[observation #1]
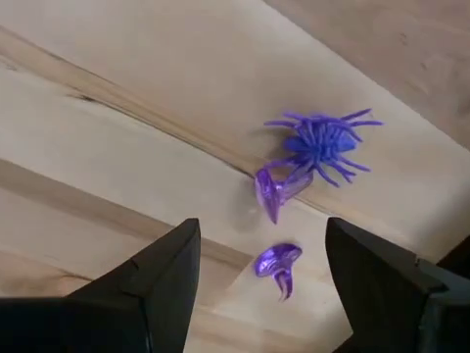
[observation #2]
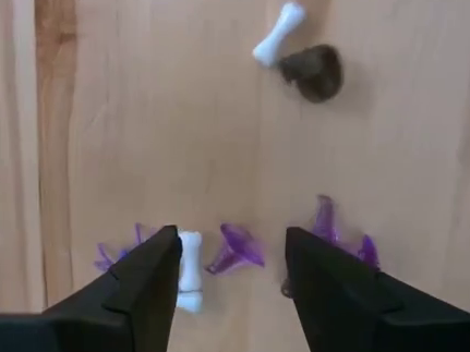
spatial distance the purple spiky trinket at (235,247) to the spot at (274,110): 0.060 m.
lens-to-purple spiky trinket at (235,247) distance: 0.150 m.
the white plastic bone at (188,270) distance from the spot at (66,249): 0.052 m.
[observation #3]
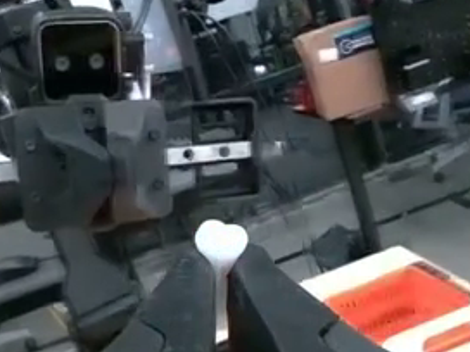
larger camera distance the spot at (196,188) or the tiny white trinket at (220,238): The spot at (196,188).
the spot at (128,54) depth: 0.304 m.
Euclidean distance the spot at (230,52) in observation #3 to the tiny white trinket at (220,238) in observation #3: 3.511 m.
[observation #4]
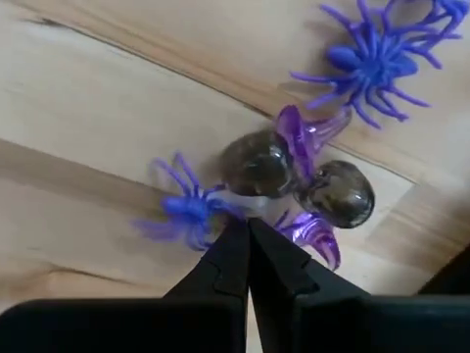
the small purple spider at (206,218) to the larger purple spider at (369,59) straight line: 0.068 m.
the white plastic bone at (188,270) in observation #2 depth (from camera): 0.145 m.
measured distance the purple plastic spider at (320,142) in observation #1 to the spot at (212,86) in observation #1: 0.043 m.
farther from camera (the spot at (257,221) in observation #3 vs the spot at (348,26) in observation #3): The spot at (257,221) in observation #3.
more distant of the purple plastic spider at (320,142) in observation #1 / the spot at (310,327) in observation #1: The spot at (310,327) in observation #1.
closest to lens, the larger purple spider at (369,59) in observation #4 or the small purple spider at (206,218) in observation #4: The larger purple spider.
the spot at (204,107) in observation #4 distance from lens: 0.090 m.
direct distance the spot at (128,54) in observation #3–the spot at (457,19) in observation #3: 2.209 m.
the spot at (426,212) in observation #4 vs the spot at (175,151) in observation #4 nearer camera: The spot at (175,151) in observation #4.
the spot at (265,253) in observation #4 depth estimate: 0.077 m.
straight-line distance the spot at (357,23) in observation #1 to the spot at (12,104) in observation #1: 0.112 m.
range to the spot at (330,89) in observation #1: 0.107 m.
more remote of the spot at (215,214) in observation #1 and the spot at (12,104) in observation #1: The spot at (215,214) in observation #1.
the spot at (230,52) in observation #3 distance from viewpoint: 3.526 m.
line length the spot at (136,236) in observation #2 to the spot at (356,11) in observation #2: 0.128 m.
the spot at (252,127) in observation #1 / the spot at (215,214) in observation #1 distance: 0.040 m.
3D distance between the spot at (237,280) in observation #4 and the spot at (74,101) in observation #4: 0.063 m.
